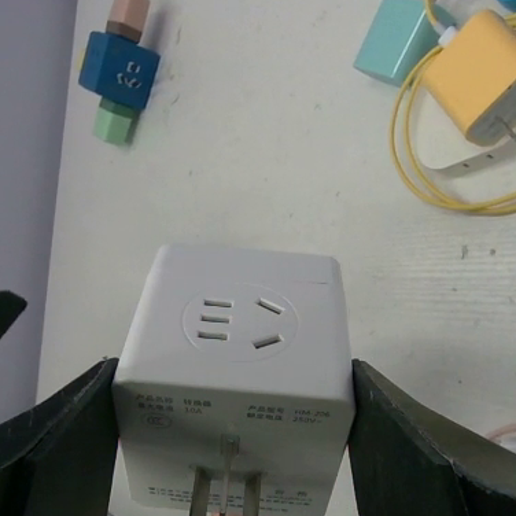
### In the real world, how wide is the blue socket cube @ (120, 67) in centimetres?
7.5 centimeters

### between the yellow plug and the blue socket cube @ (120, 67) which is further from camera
The blue socket cube

